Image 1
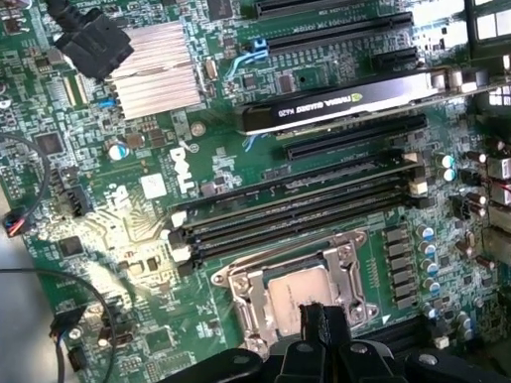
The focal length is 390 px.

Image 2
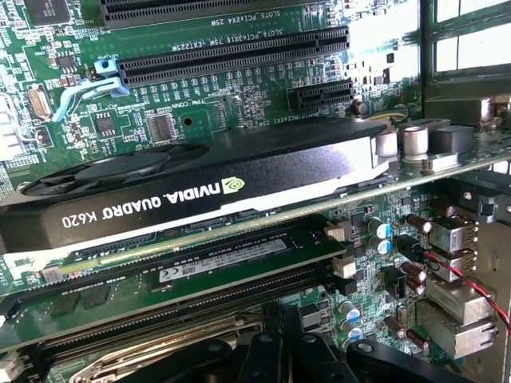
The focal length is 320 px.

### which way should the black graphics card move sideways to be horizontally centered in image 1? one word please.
left

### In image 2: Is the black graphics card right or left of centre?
left

